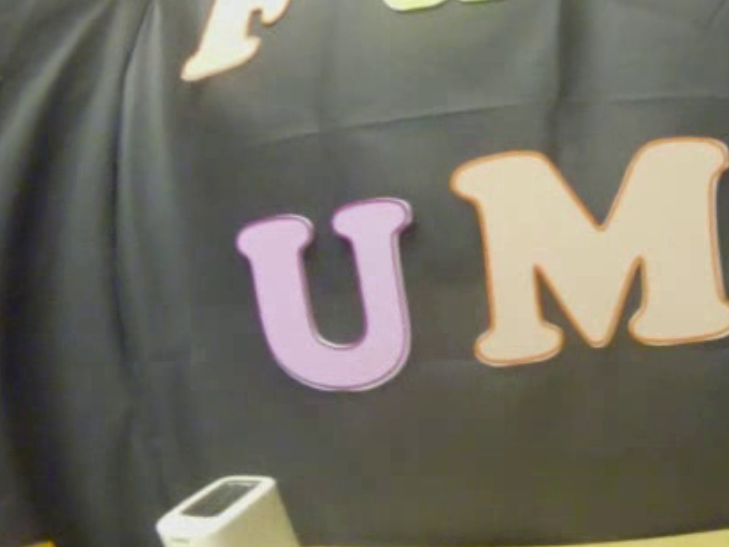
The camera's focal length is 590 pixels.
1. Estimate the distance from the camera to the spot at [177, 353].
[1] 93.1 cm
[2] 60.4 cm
[1]
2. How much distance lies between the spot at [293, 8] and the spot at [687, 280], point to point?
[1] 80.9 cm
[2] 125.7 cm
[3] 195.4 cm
[1]
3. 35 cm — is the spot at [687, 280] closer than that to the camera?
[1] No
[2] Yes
[1]
